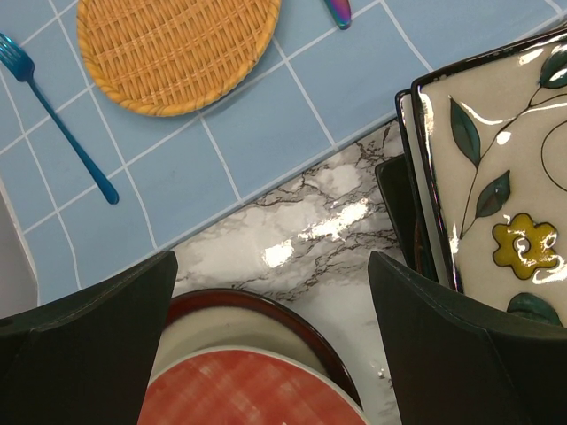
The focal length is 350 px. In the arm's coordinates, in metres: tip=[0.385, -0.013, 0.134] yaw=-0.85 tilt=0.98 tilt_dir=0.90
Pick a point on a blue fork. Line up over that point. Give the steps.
Blue fork: pixel (14, 57)
Spot straight below the gripper: (316, 254)
Offset right in the picture ~ -0.283 m
Offset up in the picture ~ 0.183 m
Picture right, in the arm's axes = (cos(yaw), sin(yaw)) = (cos(-0.85), sin(-0.85)) = (0.660, -0.751)
Picture up, in the arm's axes = (-sin(yaw), cos(yaw)) = (0.751, 0.660)
Move = offset right * picture right + offset up * picture up = -0.283 * (0.660, -0.751) + 0.183 * (0.751, 0.660) = (-0.049, 0.333) m
New position = tip + move = (0.385, -0.013) + (-0.049, 0.333) = (0.336, 0.320) m
Distance to move = sqrt((-0.049)**2 + 0.333**2) = 0.337 m
Lined up before moving (within 0.02 m)? 0.337 >= 0.02, so no
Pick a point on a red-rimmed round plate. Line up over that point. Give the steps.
Red-rimmed round plate: pixel (235, 385)
Spot straight below the gripper: (316, 254)
Offset right in the picture ~ -0.054 m
Offset up in the picture ~ -0.092 m
Picture right, in the arm's axes = (cos(yaw), sin(yaw)) = (cos(-0.85), sin(-0.85)) = (0.660, -0.751)
Picture up, in the arm's axes = (-sin(yaw), cos(yaw)) = (0.751, 0.660)
Move = offset right * picture right + offset up * picture up = -0.054 * (0.660, -0.751) + (-0.092) * (0.751, 0.660) = (-0.105, -0.020) m
New position = tip + move = (0.385, -0.013) + (-0.105, -0.020) = (0.280, -0.033) m
Distance to move = sqrt((-0.105)**2 + (-0.020)**2) = 0.107 m
Lined up before moving (within 0.02 m)? 0.107 >= 0.02, so no
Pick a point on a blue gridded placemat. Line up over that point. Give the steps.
Blue gridded placemat: pixel (322, 88)
Spot straight below the gripper: (316, 254)
Offset right in the picture ~ 0.007 m
Offset up in the picture ~ 0.126 m
Picture right, in the arm's axes = (cos(yaw), sin(yaw)) = (cos(-0.85), sin(-0.85)) = (0.660, -0.751)
Picture up, in the arm's axes = (-sin(yaw), cos(yaw)) = (0.751, 0.660)
Move = offset right * picture right + offset up * picture up = 0.007 * (0.660, -0.751) + 0.126 * (0.751, 0.660) = (0.099, 0.078) m
New position = tip + move = (0.385, -0.013) + (0.099, 0.078) = (0.484, 0.065) m
Distance to move = sqrt(0.099**2 + 0.078**2) = 0.126 m
Lined up before moving (within 0.02 m)? 0.126 >= 0.02, so no
